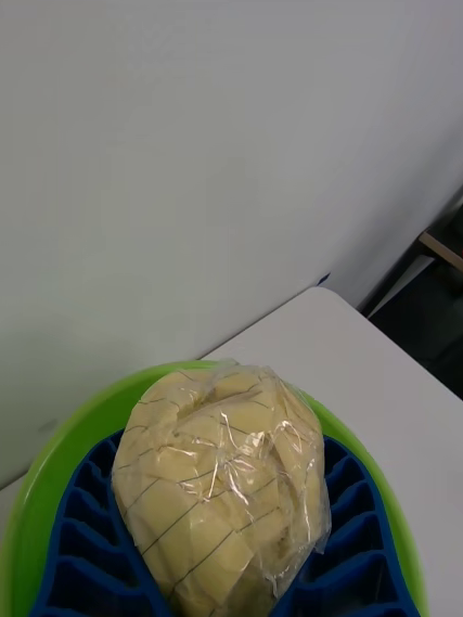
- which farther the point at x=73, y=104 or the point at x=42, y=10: point at x=73, y=104
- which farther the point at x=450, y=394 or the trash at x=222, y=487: point at x=450, y=394
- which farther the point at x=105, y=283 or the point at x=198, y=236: point at x=198, y=236
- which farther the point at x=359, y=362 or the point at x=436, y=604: point at x=359, y=362
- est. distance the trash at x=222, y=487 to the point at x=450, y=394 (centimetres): 59.9
